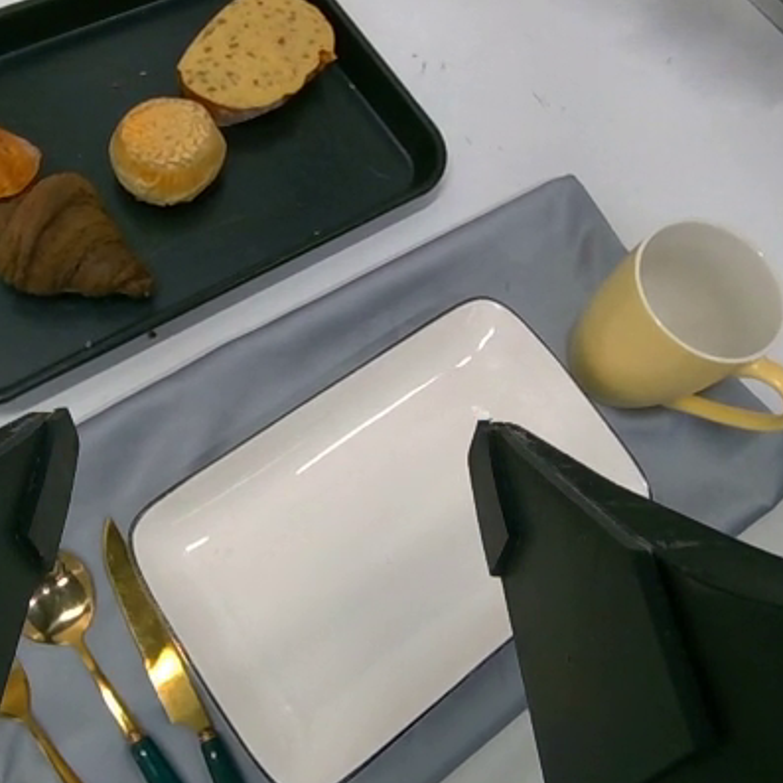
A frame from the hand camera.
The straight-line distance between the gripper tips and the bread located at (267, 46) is 16.2 inches.
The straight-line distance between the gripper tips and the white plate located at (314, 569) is 10.0 inches.
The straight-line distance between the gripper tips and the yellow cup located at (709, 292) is 14.0 inches.
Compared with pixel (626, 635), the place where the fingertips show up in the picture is higher.
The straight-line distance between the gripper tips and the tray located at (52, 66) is 16.9 inches.
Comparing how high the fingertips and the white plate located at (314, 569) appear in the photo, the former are higher.
